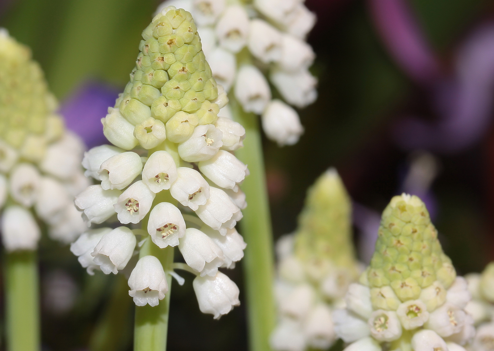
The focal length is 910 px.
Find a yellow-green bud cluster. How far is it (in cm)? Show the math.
Position in the image: (168, 83)
Opposite edges: (156, 145), (181, 9)
Span in pixels = √((181 − 156)² + (145 − 9)²) = 138 px
Actual span ≈ 1.3 cm
Depth = focal length × actual span ÷ span in pixels = 910 × 1.3 ÷ 138 = 8.6 cm
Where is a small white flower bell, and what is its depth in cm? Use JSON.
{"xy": [147, 281], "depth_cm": 8.7}
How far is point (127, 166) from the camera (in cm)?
8.8
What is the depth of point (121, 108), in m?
0.090
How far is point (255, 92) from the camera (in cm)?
12.1
